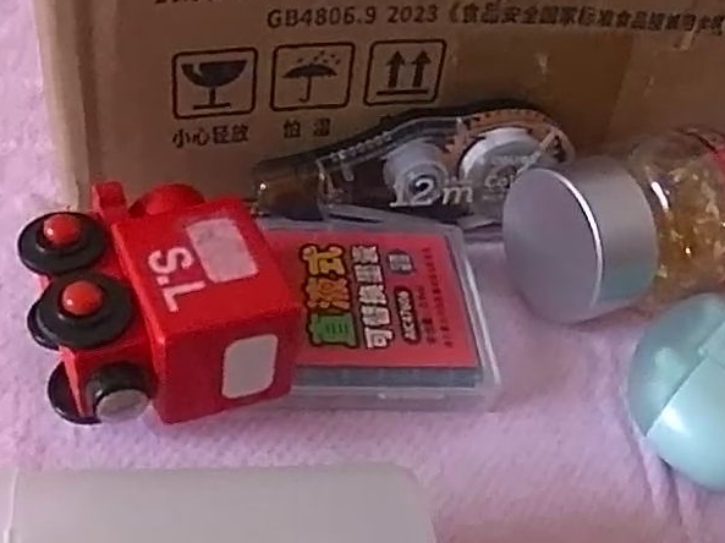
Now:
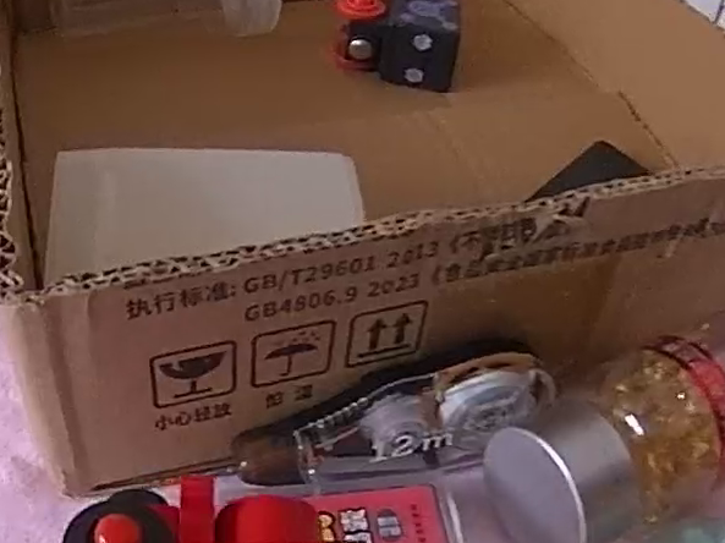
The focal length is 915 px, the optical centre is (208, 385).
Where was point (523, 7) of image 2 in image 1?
out of view
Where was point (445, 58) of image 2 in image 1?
out of view
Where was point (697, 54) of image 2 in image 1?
out of view
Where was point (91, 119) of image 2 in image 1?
out of view
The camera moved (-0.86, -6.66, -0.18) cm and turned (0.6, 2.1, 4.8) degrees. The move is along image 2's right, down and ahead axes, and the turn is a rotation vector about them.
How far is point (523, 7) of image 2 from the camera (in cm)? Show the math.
Same point in image 1: out of view, so can't triangulate
Estimated depth ≈ 39.4 cm
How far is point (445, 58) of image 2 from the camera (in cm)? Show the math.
Same point in image 1: out of view, so can't triangulate
Estimated depth ≈ 33.3 cm
